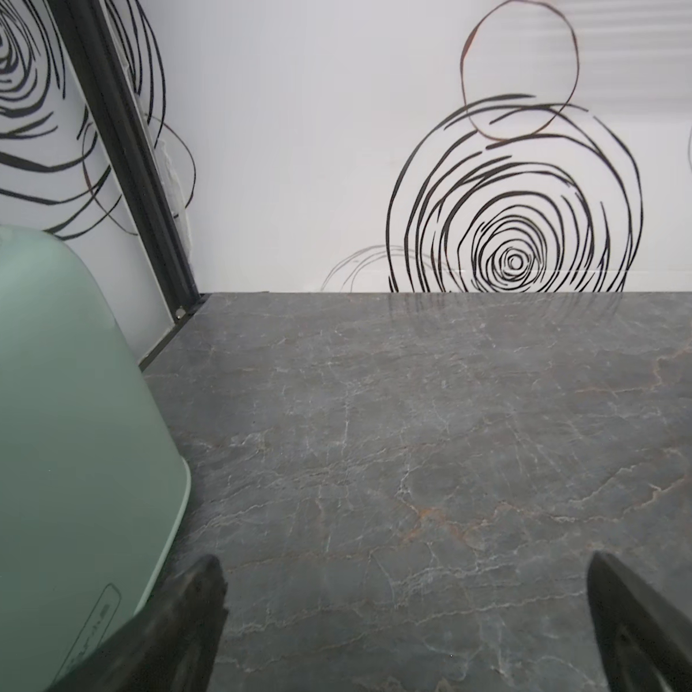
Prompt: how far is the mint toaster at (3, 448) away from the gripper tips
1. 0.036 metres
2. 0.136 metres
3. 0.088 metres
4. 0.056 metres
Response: 2

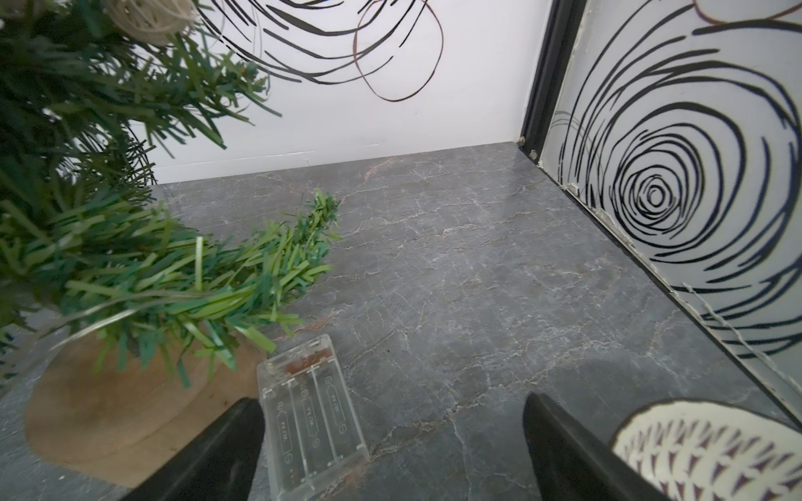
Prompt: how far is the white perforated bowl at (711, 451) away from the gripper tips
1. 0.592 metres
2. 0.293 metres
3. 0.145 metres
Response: 3

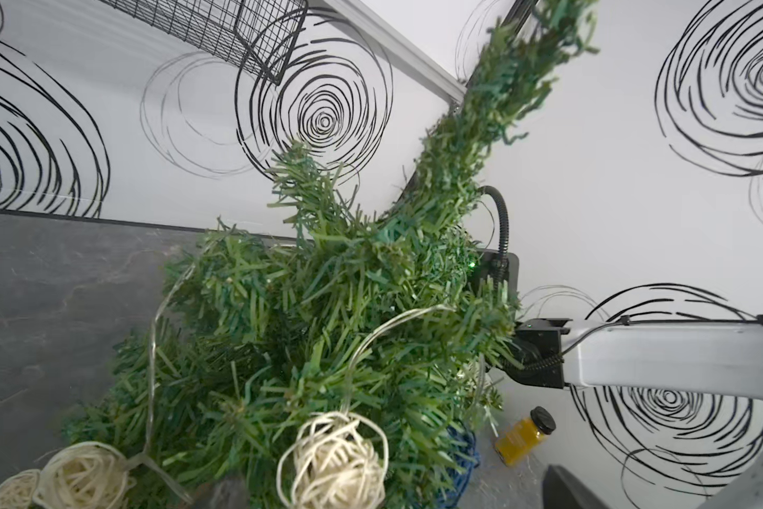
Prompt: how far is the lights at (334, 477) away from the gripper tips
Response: 0.022 metres.

